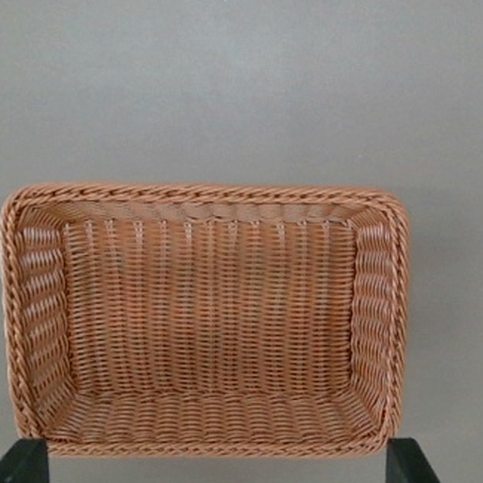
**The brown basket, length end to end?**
34.5 cm

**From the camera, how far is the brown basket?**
55.3 cm

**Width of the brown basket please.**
24.4 cm

